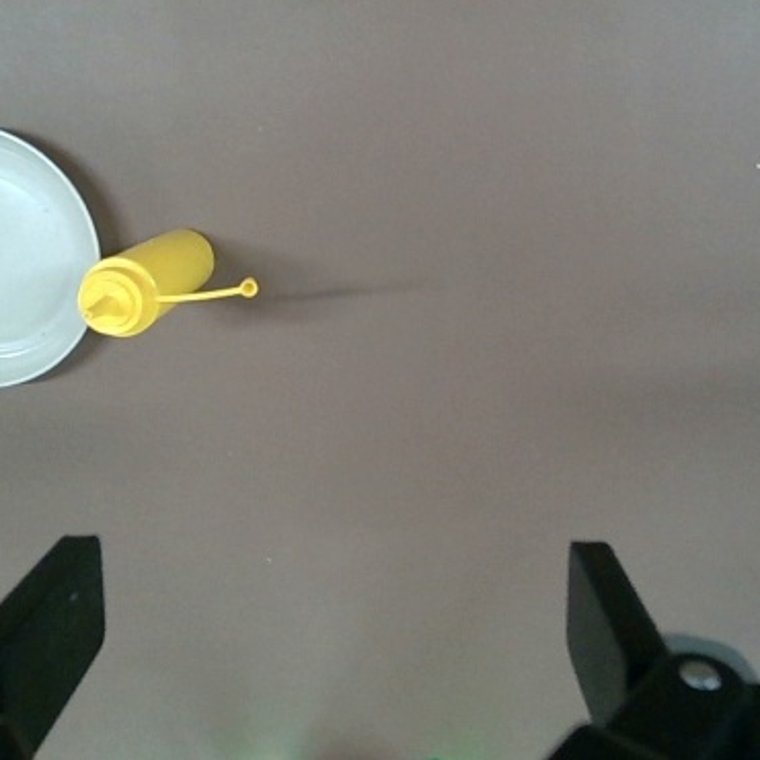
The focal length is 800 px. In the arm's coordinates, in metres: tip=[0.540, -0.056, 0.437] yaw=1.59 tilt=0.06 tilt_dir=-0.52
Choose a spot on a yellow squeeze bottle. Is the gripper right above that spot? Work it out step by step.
Yellow squeeze bottle: at (136, 286)
Going straight down, the gripper lands at: (392, 253)
Offset right in the picture ≈ -0.142 m
Offset up in the picture ≈ 0.005 m, after correcting for the viewing angle (in raw pixels, the point is below the landing spot)
Picture right, in the arm's axes = (cos(yaw), sin(yaw)) = (cos(1.59), sin(1.59)) = (-0.019, 1.000)
Picture up, in the arm's axes = (-sin(yaw), cos(yaw)) = (-1.000, -0.019)
Move = offset right × picture right + offset up × picture up = -0.142 × (-0.019, 1.000) + 0.005 × (-1.000, -0.019) = (-0.002, -0.142) m
Target = tip + move = (0.540, -0.056) + (-0.002, -0.142) = (0.538, -0.198) m
Length of the move = √((-0.002)² + (-0.142)²) = 0.142 m
Lined up (within 0.02 m)? 0.142 ≥ 0.02, so no
